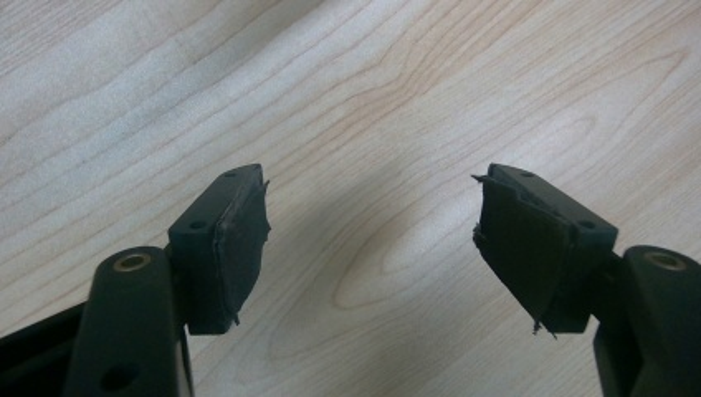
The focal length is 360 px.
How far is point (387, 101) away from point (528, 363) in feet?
0.393

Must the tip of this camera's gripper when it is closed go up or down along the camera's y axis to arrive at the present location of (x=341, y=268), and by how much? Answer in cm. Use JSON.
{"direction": "down", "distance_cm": 3.1}

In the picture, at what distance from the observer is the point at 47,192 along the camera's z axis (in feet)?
0.407

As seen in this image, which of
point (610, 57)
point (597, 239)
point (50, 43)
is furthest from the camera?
point (610, 57)

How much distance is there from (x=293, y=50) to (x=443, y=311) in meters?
0.115

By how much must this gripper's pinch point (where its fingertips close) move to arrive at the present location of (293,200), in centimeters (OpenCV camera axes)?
(-2.6, 0.5, 2.6)

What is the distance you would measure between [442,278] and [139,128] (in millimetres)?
125

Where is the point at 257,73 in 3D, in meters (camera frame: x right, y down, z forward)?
(-0.034, -0.045, 0.130)

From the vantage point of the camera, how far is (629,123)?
0.481ft

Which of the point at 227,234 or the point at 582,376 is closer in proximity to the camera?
the point at 227,234

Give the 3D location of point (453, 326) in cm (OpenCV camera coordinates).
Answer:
(4.1, 5.1, 14.2)

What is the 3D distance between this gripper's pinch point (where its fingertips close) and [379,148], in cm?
3.2

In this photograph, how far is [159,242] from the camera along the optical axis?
12.9cm

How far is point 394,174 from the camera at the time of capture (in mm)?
137

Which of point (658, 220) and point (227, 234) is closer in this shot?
point (227, 234)

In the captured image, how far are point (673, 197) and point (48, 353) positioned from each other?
209mm

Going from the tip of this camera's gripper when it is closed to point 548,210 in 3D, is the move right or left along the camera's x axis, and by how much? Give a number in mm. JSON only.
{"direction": "right", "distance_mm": 39}

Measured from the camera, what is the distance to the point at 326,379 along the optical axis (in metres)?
0.137

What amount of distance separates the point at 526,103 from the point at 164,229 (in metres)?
0.146

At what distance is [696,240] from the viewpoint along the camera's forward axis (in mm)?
151

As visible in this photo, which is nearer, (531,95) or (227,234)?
(227,234)

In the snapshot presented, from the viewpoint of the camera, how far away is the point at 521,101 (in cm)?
14.1

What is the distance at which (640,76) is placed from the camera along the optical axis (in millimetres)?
146

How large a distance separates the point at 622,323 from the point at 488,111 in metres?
0.094

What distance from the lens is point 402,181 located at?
0.137 m

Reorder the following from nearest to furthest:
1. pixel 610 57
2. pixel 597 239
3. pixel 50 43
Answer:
pixel 597 239 < pixel 50 43 < pixel 610 57

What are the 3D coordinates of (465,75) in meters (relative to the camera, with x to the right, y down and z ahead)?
(0.044, -0.048, 0.138)
